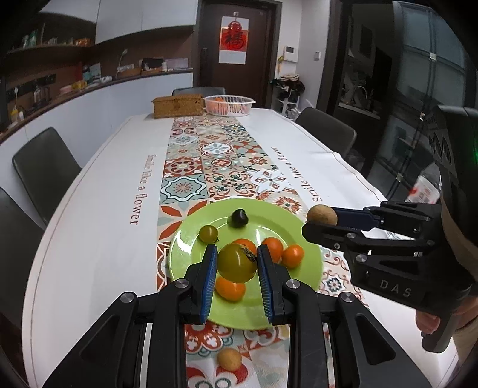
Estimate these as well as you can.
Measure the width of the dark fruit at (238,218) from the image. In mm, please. 30 mm
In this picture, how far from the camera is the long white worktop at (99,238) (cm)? 25.4 cm
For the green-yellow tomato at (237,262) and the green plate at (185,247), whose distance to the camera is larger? The green plate
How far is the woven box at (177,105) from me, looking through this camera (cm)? 77.1 cm
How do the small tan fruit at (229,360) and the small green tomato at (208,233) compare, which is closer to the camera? The small tan fruit
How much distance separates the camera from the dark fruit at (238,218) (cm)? 28.7 cm
